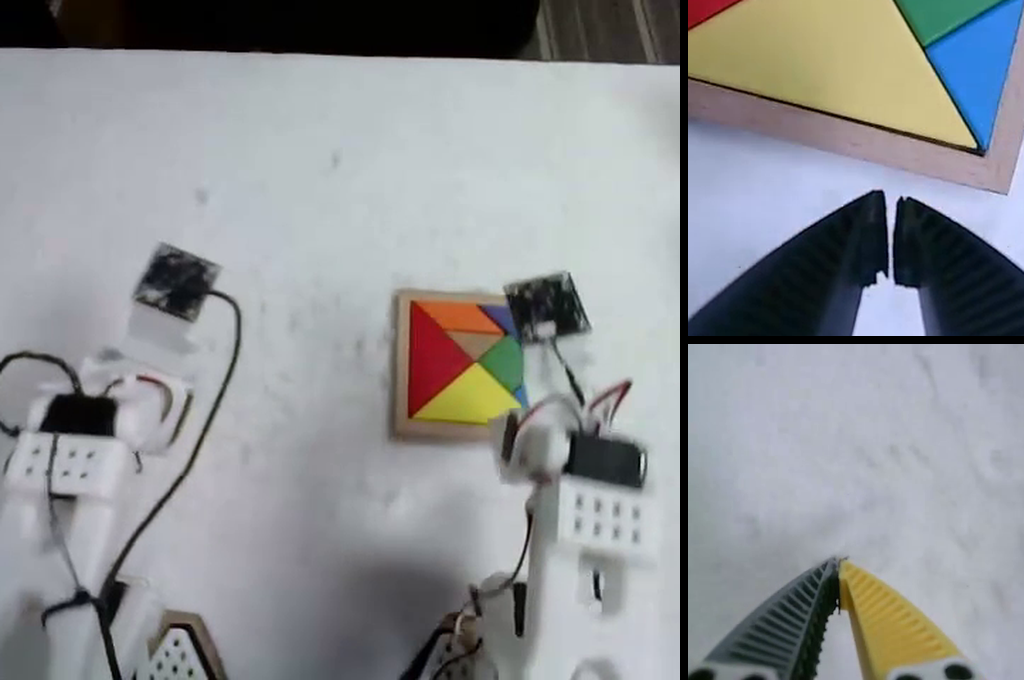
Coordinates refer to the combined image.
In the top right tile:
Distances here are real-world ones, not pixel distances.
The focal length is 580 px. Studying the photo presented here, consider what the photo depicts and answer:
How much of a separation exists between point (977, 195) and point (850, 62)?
58mm

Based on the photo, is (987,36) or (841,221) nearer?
(841,221)

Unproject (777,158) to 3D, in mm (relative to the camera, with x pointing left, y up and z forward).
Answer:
(24, 3, 181)

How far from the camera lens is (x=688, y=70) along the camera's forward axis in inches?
6.69

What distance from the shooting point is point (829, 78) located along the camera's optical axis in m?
0.171

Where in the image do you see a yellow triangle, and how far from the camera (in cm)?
(815,54), 17.0 cm

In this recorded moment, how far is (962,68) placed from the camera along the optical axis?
17.0cm

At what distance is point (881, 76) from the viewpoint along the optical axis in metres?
0.171

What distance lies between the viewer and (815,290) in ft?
0.334

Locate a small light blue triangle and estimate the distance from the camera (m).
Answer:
[979,67], 0.170 m

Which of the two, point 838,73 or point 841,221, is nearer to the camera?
point 841,221

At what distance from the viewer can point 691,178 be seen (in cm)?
18.4

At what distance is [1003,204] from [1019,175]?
0.036 ft

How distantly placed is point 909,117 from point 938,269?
0.076 metres

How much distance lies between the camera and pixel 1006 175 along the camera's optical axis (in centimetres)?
17.2

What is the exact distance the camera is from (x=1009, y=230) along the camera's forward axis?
184 millimetres

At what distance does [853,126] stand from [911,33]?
3.2 centimetres

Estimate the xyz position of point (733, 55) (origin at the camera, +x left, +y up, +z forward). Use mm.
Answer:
(35, 33, 169)
